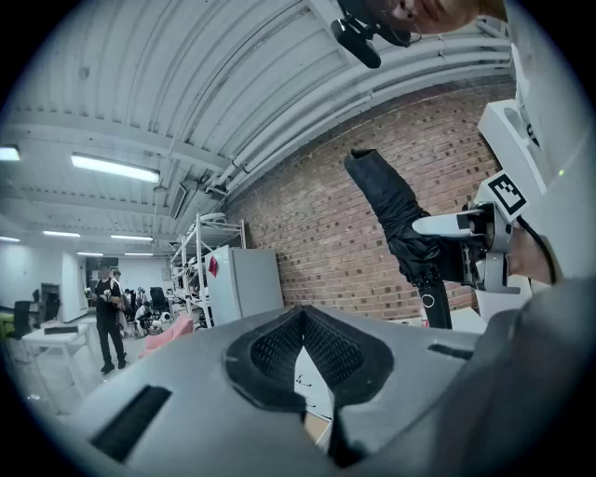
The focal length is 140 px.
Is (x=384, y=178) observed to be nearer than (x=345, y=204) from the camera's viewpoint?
Yes

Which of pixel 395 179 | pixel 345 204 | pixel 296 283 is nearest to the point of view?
pixel 395 179

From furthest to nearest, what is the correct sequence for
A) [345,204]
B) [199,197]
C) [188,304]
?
[199,197], [188,304], [345,204]

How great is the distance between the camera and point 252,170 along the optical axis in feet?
5.260

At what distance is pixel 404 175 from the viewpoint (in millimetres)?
866

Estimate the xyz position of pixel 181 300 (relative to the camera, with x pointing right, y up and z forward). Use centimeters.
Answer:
(-282.1, -151.6, 259.9)

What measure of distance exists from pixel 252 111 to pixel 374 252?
1.881 meters

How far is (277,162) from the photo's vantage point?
165.4cm

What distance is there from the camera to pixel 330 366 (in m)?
0.066

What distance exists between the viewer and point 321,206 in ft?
4.161

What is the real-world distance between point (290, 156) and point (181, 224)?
3.234 meters

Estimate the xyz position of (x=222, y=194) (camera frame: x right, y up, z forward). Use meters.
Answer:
(-1.265, 0.700, 2.080)

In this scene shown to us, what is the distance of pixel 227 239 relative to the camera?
6.613 feet

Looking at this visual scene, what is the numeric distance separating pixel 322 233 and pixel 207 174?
7.058ft

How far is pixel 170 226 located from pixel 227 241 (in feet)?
9.635

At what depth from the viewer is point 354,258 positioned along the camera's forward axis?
107.3cm

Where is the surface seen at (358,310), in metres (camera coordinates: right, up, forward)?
(0.474, -0.599, 1.017)

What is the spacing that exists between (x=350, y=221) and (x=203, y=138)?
1.972 metres

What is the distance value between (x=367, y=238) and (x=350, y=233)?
140 millimetres

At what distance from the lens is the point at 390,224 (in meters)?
0.184

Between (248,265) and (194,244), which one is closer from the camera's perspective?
(248,265)

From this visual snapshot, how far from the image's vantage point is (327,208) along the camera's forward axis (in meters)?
1.233

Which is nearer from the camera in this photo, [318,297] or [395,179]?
[395,179]
